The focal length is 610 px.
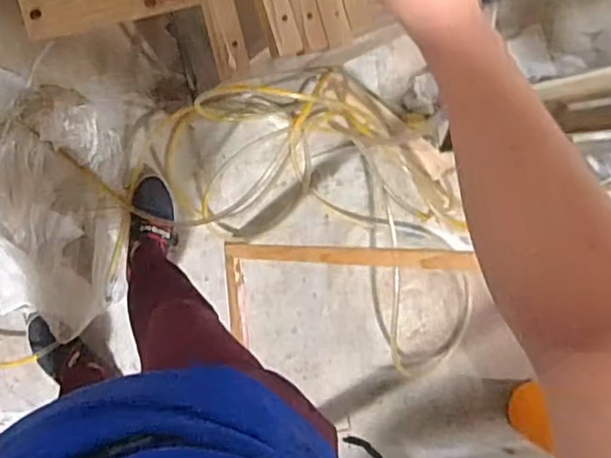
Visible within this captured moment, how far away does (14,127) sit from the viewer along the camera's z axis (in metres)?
1.124

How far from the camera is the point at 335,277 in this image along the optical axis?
4.622ft

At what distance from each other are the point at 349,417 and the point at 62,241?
728 mm

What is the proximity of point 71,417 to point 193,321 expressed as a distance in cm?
38.3

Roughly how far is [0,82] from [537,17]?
4.091 feet

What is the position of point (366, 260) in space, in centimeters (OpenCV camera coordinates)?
(9.0, 4.5, 110.7)

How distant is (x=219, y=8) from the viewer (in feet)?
1.463

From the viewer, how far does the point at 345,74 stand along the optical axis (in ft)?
4.379

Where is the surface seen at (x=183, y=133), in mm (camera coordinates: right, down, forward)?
(-264, -205, 1263)

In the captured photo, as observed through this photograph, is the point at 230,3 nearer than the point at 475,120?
No

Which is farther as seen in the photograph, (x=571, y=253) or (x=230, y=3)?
(x=230, y=3)

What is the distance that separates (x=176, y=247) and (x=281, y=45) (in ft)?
2.717

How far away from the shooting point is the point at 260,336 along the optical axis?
134.0cm

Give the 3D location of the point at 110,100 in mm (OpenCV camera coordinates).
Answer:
(-407, -264, 1186)

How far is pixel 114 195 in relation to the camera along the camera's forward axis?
4.036 feet

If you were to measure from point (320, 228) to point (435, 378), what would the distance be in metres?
0.400

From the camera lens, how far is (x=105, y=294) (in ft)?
3.952

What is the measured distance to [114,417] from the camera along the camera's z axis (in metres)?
0.406

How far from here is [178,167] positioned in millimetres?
1267

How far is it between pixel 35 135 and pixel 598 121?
0.995 meters
